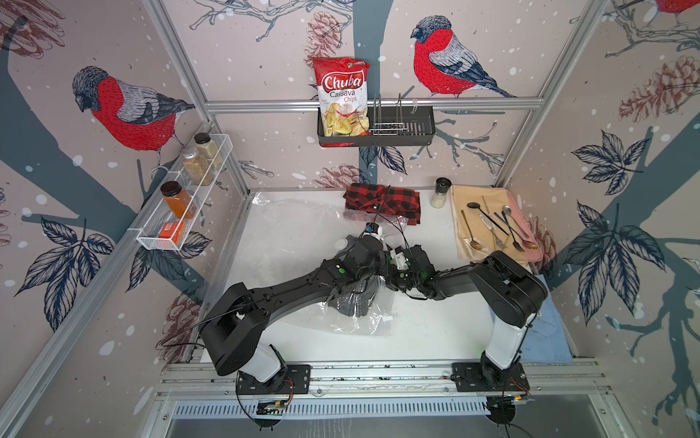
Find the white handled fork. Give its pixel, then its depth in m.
(485, 221), 1.094 m
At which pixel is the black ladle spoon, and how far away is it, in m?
(473, 205), 1.160 m
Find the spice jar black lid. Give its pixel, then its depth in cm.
(205, 146), 81.8 cm
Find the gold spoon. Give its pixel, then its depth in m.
(475, 245), 1.018 m
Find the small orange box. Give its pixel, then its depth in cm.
(170, 229), 68.7 cm
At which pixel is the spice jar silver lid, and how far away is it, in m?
(198, 168), 0.769 m
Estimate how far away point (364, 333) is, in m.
0.797
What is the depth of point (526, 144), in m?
1.067
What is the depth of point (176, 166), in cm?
80.4
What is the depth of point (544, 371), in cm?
76.4
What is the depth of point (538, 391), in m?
0.726
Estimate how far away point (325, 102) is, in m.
0.857
